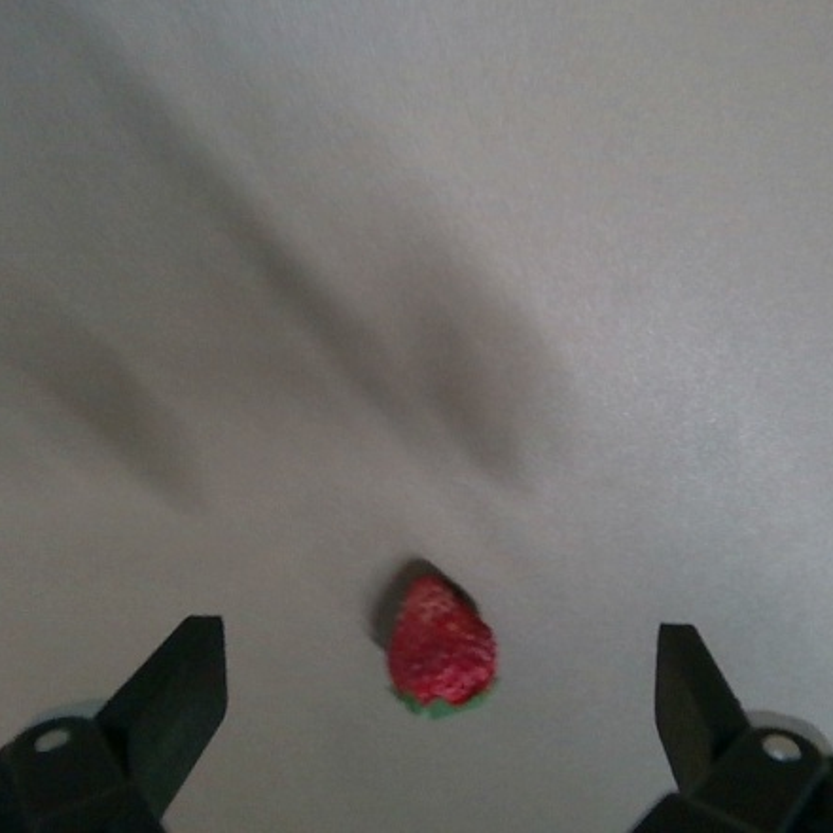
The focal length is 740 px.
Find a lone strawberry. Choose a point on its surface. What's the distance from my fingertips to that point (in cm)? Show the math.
Where the fingertips would meet: at (442, 664), depth ≈ 16.4 cm
Lone strawberry: at (442, 644), depth ≈ 19.2 cm
Forward = object depth - fingertip depth = 19.2 - 16.4 = 2.8 cm
Right of the fingertips ≈ -0.2 cm
Down from the fingertips ≈ 0.5 cm
Distance = √(forward² + right² + down²) = √(2.8² + (-0.2)² + 0.5²) = 2.9 cm
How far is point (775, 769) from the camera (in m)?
0.100
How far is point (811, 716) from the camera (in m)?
0.234
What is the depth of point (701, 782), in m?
0.095
